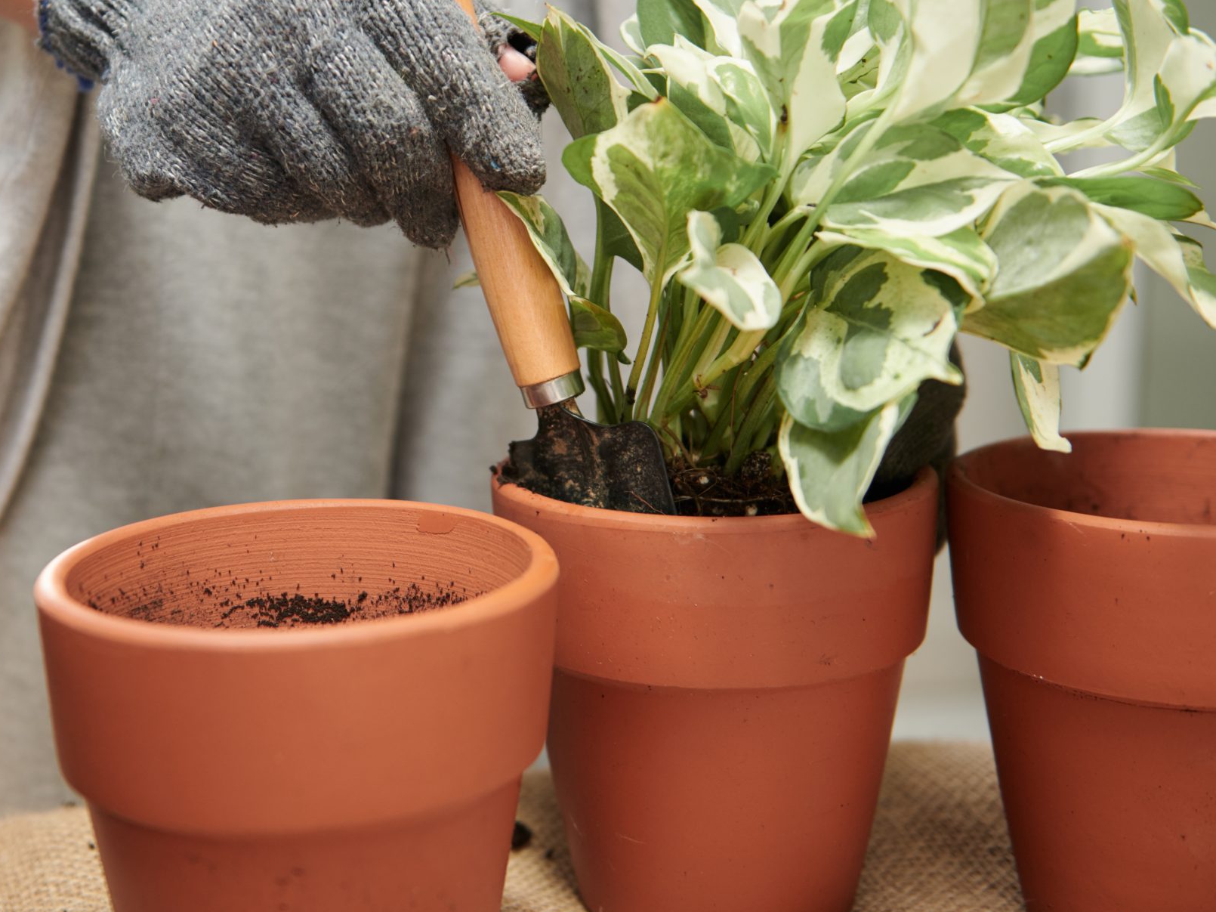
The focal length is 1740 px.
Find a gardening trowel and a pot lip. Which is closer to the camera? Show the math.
Gardening trowel: pixel (550, 358), depth ≈ 55.4 cm
Pot lip: pixel (290, 637), depth ≈ 44.0 cm
Depths: 44.0 < 55.4
Answer: pot lip
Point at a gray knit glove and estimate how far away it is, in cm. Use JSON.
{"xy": [284, 68], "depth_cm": 57.6}
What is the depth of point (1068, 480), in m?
0.62
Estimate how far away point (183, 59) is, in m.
0.58
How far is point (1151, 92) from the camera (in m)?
0.52
